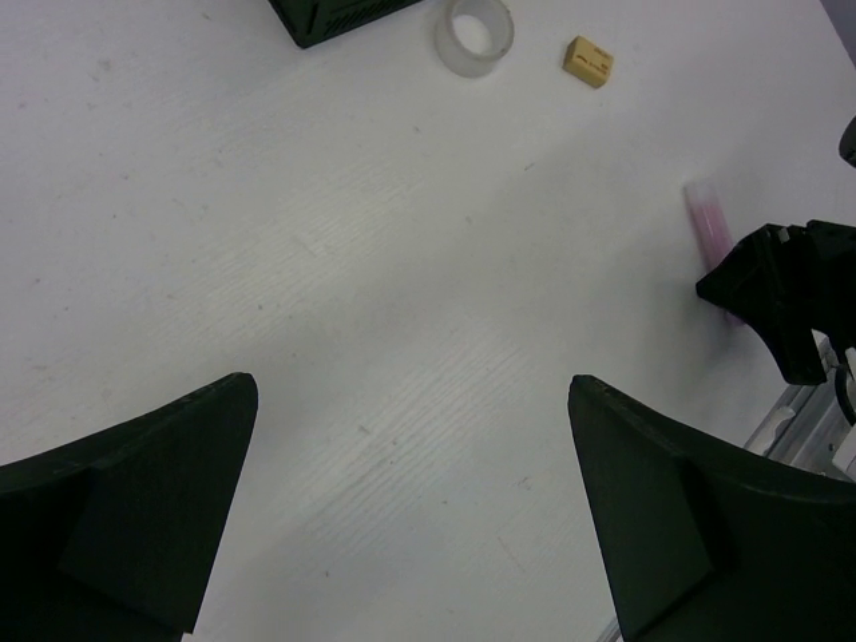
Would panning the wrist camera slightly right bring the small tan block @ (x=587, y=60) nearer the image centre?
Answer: yes
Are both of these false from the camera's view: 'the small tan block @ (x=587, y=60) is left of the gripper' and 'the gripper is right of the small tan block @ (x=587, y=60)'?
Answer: yes
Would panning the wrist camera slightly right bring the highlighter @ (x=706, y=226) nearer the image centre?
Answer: yes
